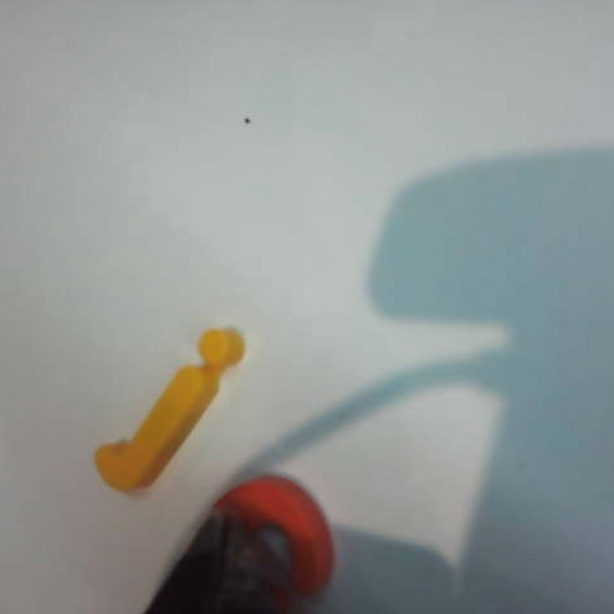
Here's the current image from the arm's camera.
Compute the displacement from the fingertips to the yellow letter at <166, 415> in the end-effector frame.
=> Left: 0.5 in, up: 0.2 in, forward: 0.9 in.
